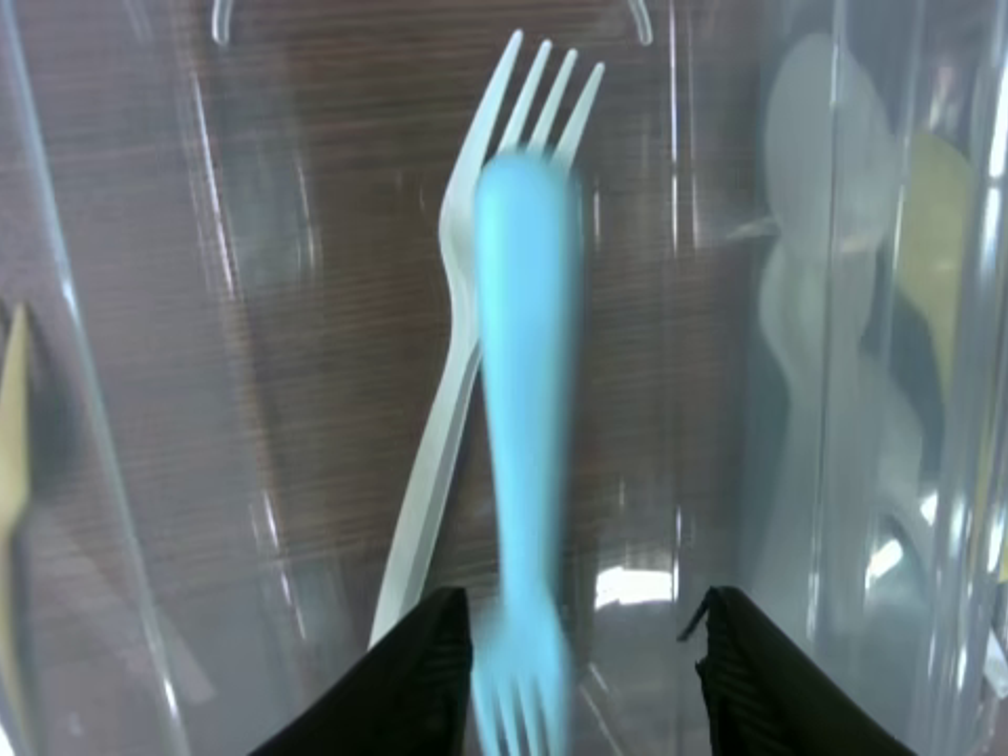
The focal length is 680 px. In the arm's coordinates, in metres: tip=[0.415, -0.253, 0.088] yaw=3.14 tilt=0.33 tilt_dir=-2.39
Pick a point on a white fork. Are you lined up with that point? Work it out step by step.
White fork: at (435, 458)
Going straight down, the gripper lands at: (505, 424)
Offset right in the image ≈ -0.019 m
Offset up in the image ≈ -0.009 m
Image right, in the arm's axes = (cos(yaw), sin(yaw)) = (cos(3.14), sin(3.14)) = (-1.000, 0.002)
Image up, in the arm's axes = (-sin(yaw), cos(yaw)) = (-0.002, -1.000)
Move = offset right * image right + offset up * image up = -0.019 * (-1.000, 0.002) + (-0.009) * (-0.002, -1.000) = (0.019, 0.009) m
Target = tip + move = (0.415, -0.253) + (0.019, 0.009) = (0.434, -0.244) m
Length of the move = sqrt(0.019^2 + 0.009^2) = 0.021 m
Lined up (within 0.02 m)? 0.021 >= 0.02, so no
